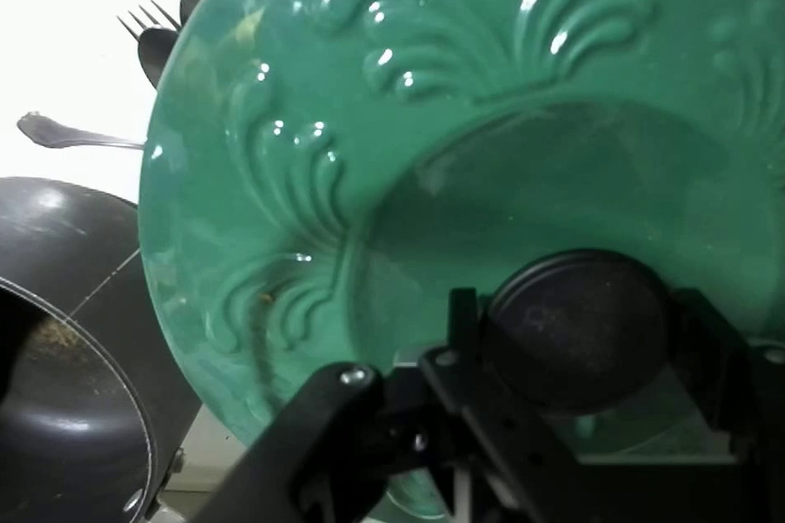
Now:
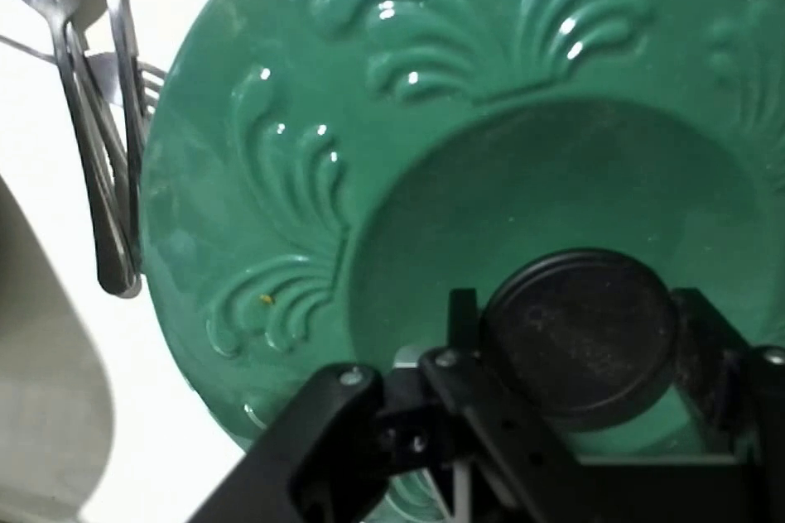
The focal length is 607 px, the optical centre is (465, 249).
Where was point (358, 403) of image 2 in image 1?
on the gripper
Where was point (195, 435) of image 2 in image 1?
hidden
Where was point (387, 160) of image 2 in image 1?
moved
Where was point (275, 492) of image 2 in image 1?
on the gripper
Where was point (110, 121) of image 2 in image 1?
hidden
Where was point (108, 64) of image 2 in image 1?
hidden
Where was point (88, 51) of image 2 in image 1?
hidden
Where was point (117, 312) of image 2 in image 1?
hidden
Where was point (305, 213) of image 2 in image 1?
moved
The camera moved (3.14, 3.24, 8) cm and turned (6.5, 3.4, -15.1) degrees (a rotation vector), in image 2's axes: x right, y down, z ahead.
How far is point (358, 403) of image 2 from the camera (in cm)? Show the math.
In image 1: it moves with the camera, so can't triangulate
Estimated depth ~ 10.8 cm
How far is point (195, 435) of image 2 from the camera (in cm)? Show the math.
In image 1: hidden, so can't triangulate
Estimated depth ~ 31.3 cm
